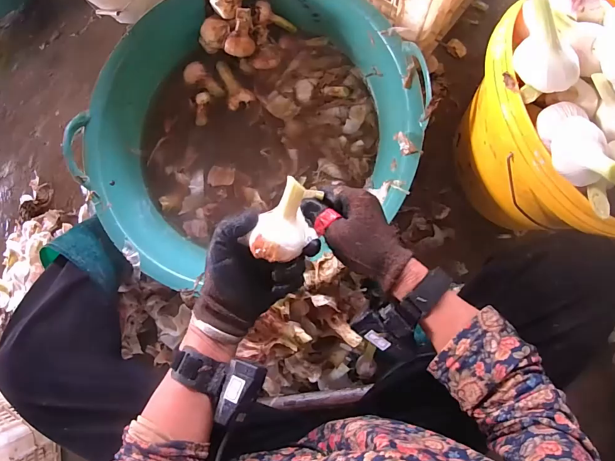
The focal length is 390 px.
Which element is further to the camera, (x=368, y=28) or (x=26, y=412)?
(x=368, y=28)

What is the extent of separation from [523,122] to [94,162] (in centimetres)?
63.0

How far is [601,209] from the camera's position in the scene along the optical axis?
0.940 feet

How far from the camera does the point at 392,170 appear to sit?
55.2 cm

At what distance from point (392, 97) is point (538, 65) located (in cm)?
29.3

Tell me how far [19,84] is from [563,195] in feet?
4.164

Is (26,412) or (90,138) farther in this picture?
(90,138)

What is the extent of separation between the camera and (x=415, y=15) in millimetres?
508

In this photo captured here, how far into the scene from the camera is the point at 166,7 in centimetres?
56.4

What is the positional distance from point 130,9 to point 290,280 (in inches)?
28.43

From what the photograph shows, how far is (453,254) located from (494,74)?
0.396m

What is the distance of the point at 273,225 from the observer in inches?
14.16

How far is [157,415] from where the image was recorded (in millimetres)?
329

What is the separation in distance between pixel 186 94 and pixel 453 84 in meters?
0.505

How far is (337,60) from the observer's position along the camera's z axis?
2.132 feet

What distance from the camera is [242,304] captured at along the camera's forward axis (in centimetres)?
38.0

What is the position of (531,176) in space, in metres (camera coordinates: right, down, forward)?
(0.233, -0.059, 0.353)

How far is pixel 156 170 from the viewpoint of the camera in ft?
2.182

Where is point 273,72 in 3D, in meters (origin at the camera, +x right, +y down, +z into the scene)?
(-0.057, -0.282, 0.649)

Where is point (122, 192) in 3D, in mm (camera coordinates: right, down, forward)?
(-316, -69, 611)
